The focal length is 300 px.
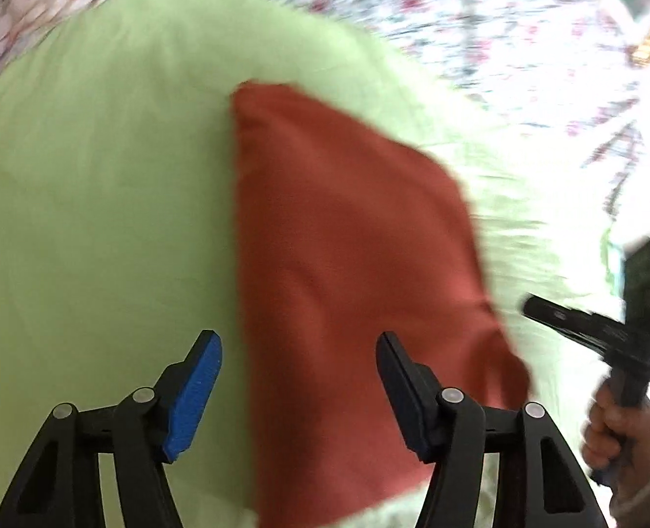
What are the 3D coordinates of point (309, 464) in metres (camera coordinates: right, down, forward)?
(-0.006, 0.100, 0.127)

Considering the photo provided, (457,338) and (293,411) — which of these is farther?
(457,338)

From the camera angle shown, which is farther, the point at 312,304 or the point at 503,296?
the point at 503,296

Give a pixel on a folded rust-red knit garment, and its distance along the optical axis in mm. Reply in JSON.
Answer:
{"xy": [344, 281], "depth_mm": 169}

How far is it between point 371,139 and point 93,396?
0.916 feet

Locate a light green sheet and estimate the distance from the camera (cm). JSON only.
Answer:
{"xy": [75, 223], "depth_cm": 14.8}

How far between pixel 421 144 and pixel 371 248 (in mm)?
202

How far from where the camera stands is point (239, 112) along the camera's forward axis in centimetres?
19.4

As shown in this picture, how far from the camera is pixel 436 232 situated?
0.762ft

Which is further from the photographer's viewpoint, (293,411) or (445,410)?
(293,411)

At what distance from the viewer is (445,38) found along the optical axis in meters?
0.330

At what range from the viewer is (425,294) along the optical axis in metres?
0.197

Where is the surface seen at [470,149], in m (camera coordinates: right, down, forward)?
(0.208, -0.159, 0.370)

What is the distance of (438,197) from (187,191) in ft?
0.687

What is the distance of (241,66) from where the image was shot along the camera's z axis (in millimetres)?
252

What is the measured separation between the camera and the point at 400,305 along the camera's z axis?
0.183m

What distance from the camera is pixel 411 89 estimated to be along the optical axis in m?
0.344

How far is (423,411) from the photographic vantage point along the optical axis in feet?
0.236

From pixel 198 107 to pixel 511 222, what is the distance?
16.03 inches
